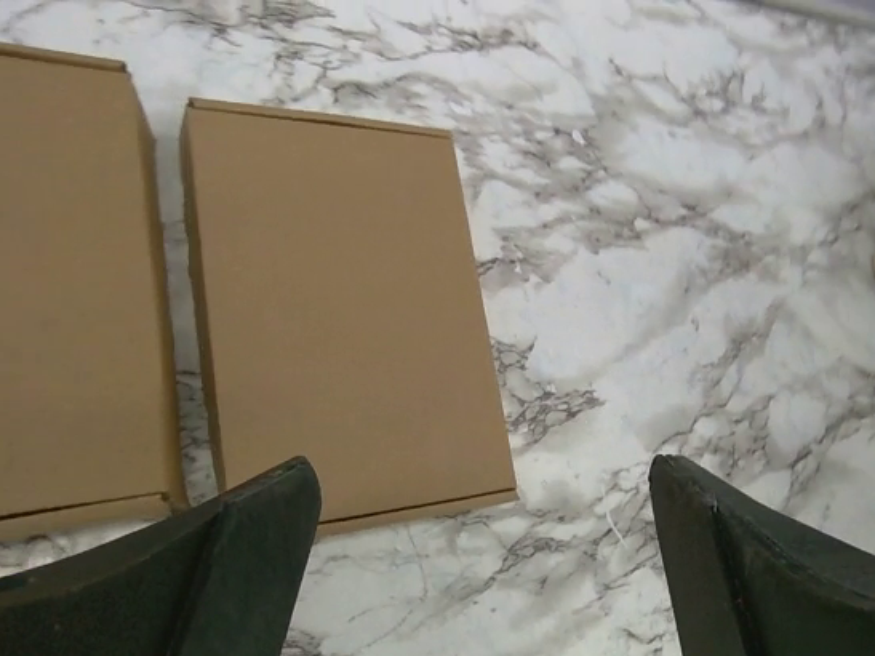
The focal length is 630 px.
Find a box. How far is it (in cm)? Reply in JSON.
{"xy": [346, 344], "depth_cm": 28.6}
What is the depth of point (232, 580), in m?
0.103
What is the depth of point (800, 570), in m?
0.079
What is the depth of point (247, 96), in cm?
32.7
